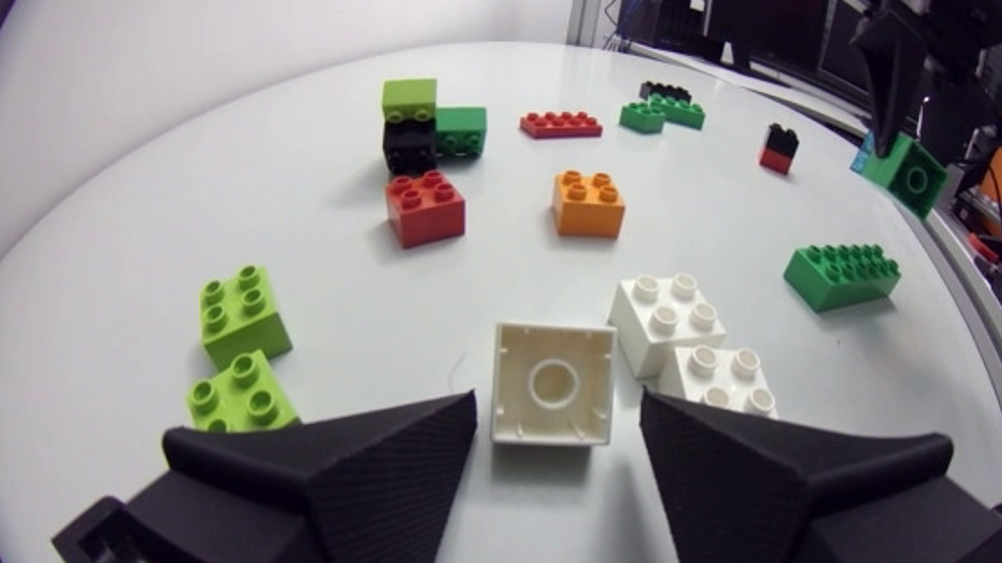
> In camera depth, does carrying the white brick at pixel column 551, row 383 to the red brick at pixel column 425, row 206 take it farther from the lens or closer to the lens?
farther
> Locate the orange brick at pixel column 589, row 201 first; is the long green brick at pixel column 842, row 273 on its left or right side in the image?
right
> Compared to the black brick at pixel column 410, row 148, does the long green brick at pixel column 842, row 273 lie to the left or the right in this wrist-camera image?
right
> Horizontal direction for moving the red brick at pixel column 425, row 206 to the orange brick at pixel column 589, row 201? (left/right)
right
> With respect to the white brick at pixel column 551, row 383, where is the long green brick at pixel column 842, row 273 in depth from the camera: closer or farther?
farther
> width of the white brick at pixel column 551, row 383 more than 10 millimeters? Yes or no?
yes
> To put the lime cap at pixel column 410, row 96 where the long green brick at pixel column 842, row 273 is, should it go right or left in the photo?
right
